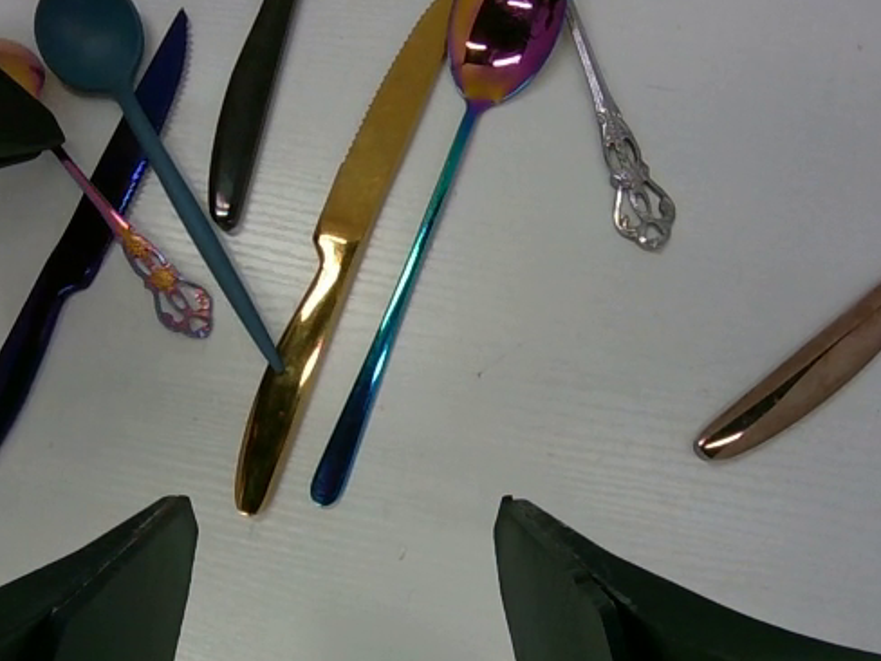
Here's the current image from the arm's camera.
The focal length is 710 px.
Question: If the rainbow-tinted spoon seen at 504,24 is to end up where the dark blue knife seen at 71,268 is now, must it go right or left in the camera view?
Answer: Left.

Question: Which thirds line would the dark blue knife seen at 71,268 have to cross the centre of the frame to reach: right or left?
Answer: Right.

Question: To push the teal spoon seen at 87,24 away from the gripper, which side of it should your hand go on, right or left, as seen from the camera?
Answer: Right.

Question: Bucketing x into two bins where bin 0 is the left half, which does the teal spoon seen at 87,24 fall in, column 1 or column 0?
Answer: Column 0.

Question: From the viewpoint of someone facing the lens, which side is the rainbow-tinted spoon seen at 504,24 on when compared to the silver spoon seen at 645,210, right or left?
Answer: Right.

